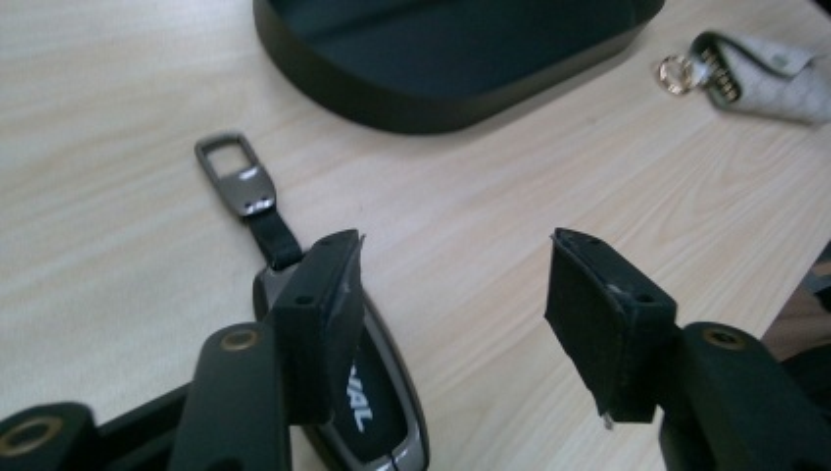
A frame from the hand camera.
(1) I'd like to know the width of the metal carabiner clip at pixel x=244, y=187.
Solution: 2.2 cm
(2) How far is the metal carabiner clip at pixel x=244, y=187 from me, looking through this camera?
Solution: 16.9 cm
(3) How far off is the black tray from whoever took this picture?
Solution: 23.5 cm
